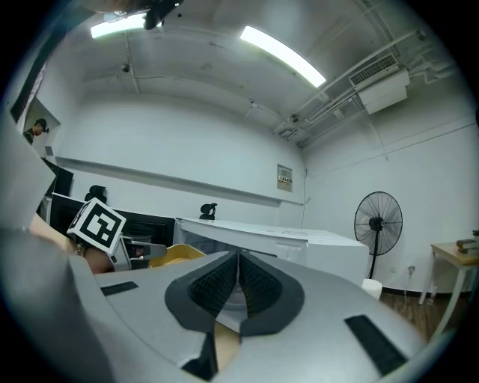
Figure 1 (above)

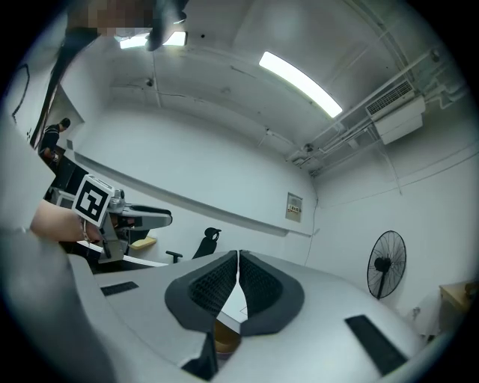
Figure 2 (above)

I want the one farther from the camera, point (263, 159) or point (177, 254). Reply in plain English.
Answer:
Point (263, 159) is further away.
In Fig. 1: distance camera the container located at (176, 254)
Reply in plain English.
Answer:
0.26 m.
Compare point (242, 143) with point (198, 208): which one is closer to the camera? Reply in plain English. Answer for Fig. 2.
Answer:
Closer: point (198, 208)
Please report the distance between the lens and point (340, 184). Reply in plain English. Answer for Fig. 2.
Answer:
Depth: 2.04 m.
